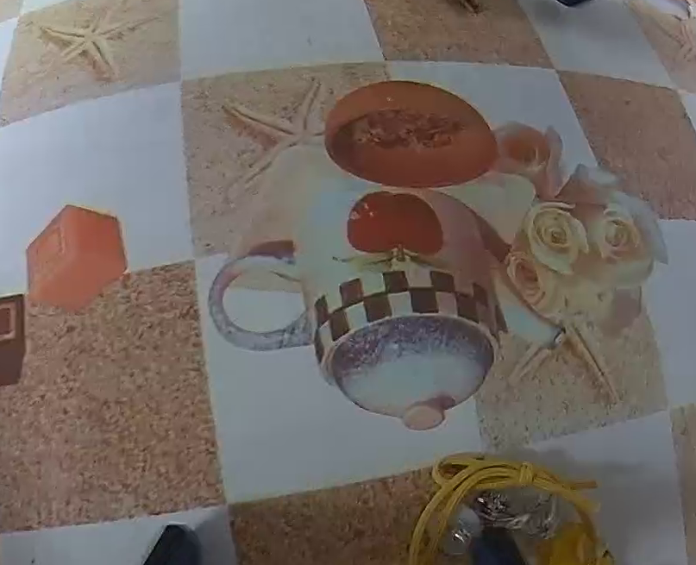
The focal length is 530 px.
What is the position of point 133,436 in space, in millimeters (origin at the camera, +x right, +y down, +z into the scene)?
(-54, 37, 120)

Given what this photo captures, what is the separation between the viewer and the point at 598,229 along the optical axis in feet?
0.56

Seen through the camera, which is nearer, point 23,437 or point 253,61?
point 23,437

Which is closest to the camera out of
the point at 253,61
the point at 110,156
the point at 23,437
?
the point at 23,437

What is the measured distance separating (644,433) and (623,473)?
16 millimetres

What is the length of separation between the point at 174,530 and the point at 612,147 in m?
0.20

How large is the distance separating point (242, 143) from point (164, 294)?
5.2 cm

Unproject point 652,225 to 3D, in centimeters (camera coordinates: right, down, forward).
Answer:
(11.4, -2.7, 17.9)

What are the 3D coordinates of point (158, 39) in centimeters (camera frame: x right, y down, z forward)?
(-6.4, -8.9, 16.6)

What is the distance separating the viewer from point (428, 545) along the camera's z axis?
4.85 inches

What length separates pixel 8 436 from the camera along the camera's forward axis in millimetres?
114

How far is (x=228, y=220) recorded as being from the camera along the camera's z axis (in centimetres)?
14.6

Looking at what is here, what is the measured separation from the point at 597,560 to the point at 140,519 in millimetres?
126

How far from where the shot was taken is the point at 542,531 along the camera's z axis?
0.421ft

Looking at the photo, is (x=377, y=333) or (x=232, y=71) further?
(x=232, y=71)

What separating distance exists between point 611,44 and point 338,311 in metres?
0.20

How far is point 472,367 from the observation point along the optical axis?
0.14m

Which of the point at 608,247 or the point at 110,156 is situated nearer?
the point at 110,156

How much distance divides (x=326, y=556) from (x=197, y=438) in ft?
0.14

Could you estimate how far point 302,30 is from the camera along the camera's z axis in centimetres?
17.8

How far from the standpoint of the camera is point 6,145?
0.14 meters

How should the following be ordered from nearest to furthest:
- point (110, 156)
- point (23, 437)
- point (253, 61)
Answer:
point (23, 437)
point (110, 156)
point (253, 61)

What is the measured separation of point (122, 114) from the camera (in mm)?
153
